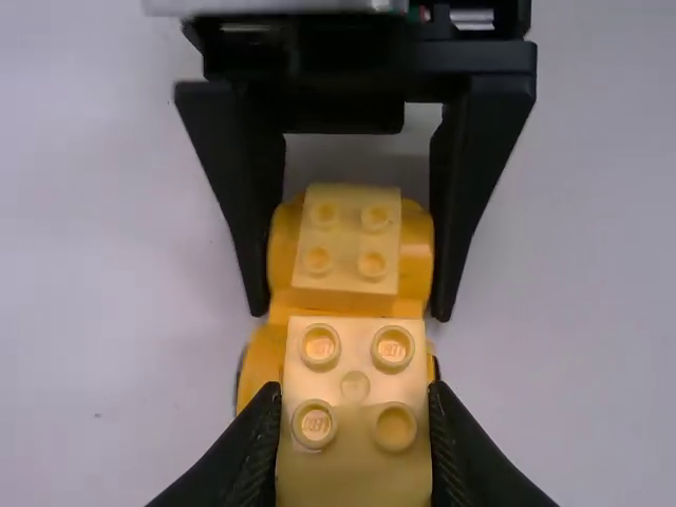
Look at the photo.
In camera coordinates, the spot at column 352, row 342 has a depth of 94 millimeters.
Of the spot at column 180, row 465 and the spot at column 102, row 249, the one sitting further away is the spot at column 102, row 249.
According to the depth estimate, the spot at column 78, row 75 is 223 millimeters from the camera.
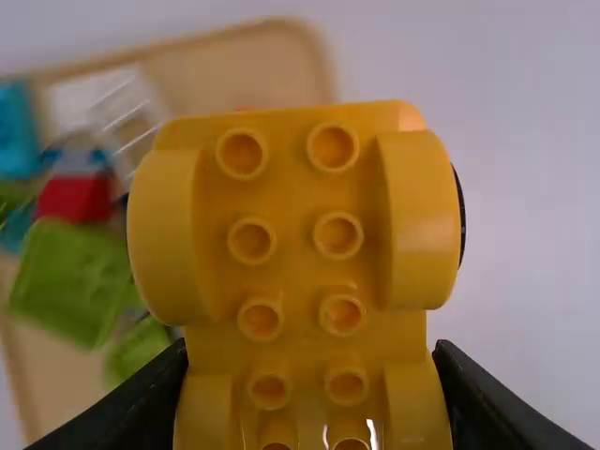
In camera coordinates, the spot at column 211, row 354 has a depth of 80 millimeters.
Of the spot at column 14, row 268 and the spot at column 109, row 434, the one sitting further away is the spot at column 14, row 268.
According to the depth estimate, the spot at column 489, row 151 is 237 millimeters from the camera.
